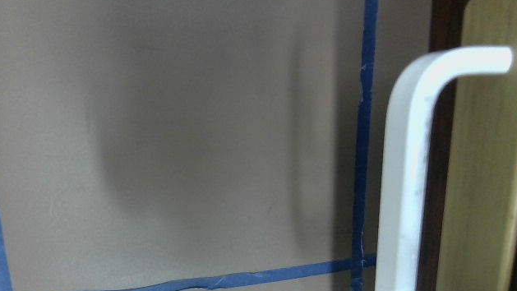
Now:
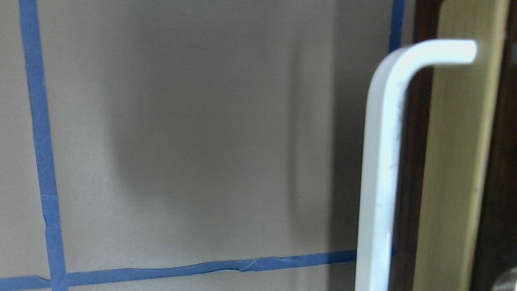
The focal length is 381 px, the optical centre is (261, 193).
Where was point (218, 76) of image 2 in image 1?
[176, 79]
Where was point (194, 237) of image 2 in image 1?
[156, 254]
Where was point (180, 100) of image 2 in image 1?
[134, 107]
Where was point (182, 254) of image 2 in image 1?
[144, 273]
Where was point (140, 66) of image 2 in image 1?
[87, 71]
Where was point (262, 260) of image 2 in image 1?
[232, 276]
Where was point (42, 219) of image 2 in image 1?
out of view
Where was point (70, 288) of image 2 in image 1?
out of view
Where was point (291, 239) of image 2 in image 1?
[263, 253]
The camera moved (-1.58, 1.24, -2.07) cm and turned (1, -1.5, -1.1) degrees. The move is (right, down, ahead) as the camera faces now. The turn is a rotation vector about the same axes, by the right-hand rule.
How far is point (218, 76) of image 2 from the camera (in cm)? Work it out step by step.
Match in image 1: (176, 79)
Lens distortion: small
With the camera's turn undone = (176, 79) rotated by (-1, 1.5, 1.1) degrees = (189, 85)
Disparity in x = 189 - 218 = -29 px
Pixels from centre = 189 - 261 = -72 px
Depth = (focal length × move right - pixels from centre × move ahead) / disparity = (381 × (-1.58) - (-72) × (-2.07)) / (-29) = (-601.98 - 149.04) / (-29) = -751.02 / (-29) = 25.9 cm
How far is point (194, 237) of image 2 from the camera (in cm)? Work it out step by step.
Match in image 1: (156, 254)
Lens distortion: small
With the camera's turn undone = (156, 254) rotated by (-1, 1.5, 1.1) degrees = (165, 258)
Disparity in x = 165 - 194 = -29 px
Pixels from centre = 165 - 261 = -96 px
Depth = (focal length × move right - pixels from centre × move ahead) / disparity = (381 × (-1.58) - (-96) × (-2.07)) / (-29) = (-601.98 - 198.72) / (-29) = -800.7 / (-29) = 27.6 cm
